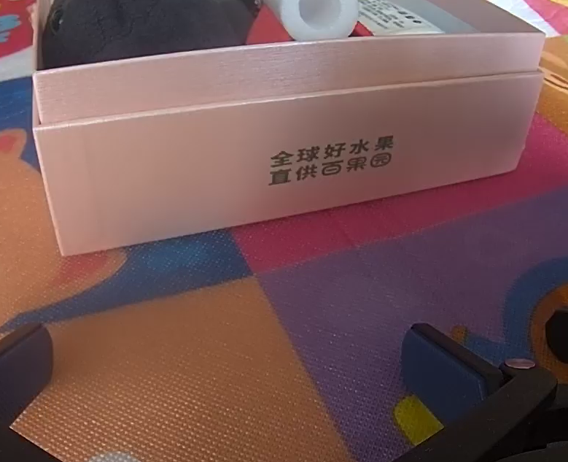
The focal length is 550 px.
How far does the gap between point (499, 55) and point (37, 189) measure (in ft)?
0.646

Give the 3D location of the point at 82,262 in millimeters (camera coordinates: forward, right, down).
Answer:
(182, -70, 11)

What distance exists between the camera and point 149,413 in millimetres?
141

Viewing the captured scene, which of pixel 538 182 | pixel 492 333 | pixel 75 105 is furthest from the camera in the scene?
pixel 538 182

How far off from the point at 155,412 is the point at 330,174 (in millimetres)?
105

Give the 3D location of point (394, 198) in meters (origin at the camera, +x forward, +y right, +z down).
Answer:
(0.222, 0.046, -0.013)

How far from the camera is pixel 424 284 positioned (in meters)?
0.186

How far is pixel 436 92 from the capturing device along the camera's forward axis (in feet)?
0.634

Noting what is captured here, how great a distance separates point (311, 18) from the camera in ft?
0.605

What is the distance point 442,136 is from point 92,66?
134 mm

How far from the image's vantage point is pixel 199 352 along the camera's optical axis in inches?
6.24

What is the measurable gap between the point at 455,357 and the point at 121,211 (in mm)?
117

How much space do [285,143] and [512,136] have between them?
112 millimetres

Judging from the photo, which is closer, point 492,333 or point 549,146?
point 492,333

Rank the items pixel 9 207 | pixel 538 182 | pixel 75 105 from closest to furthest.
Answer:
pixel 75 105
pixel 9 207
pixel 538 182

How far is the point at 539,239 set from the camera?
0.682ft

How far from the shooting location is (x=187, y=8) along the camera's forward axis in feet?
0.599

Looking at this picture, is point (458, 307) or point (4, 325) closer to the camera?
point (4, 325)

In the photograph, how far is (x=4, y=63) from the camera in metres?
0.301

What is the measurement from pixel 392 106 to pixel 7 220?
6.00 inches

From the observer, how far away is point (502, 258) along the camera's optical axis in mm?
198

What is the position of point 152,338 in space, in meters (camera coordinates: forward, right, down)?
(0.161, -0.039, 0.033)

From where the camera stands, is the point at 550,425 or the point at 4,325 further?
the point at 4,325
